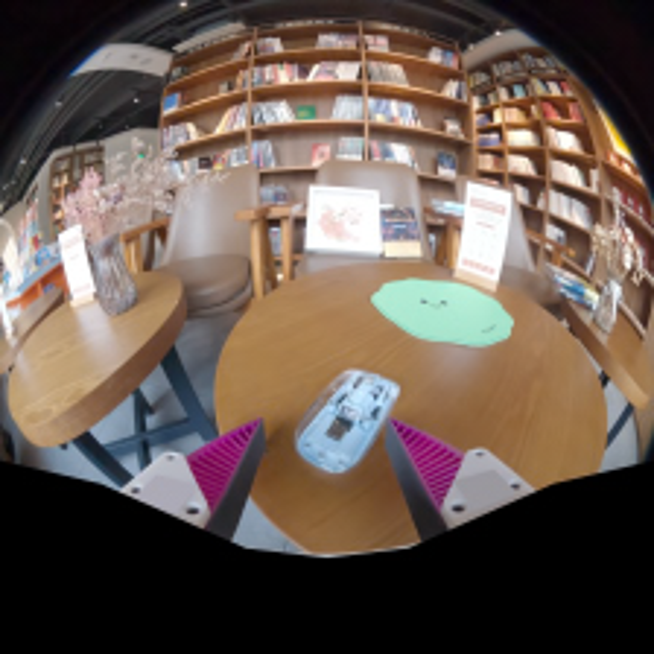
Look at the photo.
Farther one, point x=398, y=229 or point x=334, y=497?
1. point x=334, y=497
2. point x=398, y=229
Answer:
2
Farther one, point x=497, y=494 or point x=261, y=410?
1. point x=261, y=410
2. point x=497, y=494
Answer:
1
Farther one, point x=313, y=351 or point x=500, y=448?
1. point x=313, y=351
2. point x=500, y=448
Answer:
1
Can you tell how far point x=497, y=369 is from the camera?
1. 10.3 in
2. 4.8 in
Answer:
1
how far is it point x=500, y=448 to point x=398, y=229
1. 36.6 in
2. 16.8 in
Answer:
1
